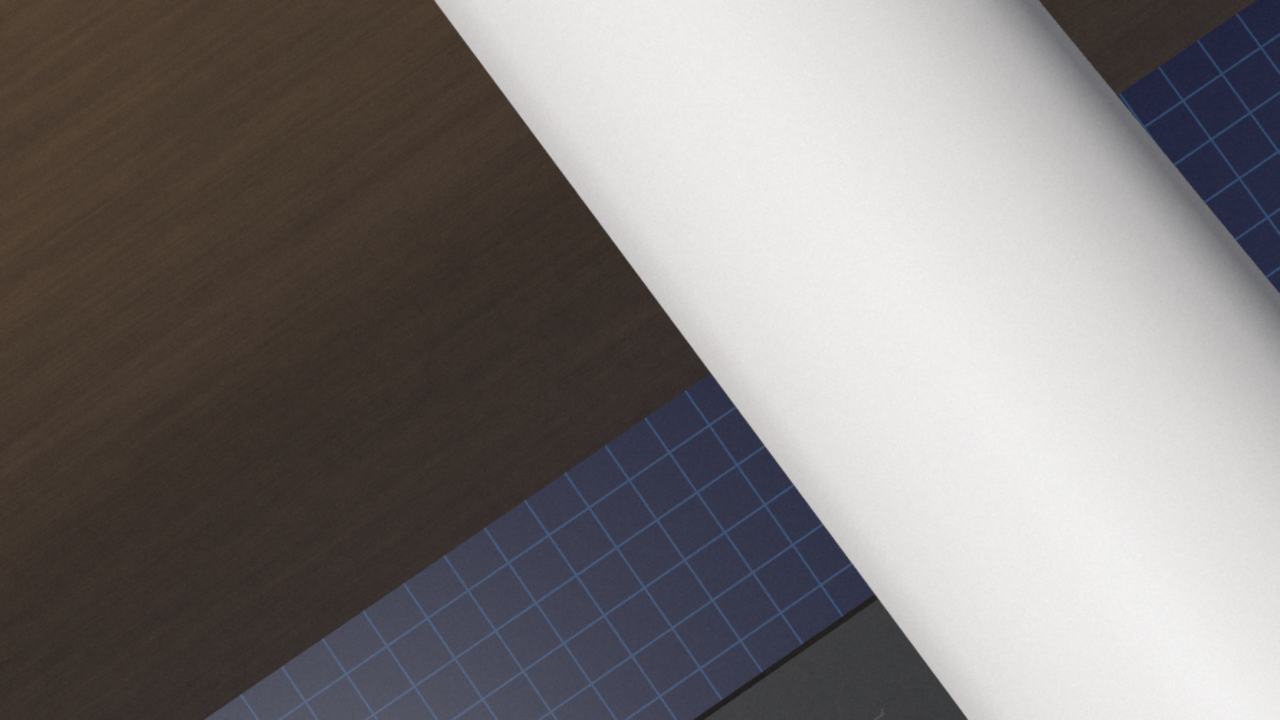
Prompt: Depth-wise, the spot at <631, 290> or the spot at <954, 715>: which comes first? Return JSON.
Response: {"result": "spot at <954, 715>"}

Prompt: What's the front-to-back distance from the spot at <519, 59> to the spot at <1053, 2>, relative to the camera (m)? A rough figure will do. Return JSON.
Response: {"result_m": 1.2}

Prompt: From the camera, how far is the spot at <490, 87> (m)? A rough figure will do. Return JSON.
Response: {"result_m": 1.2}

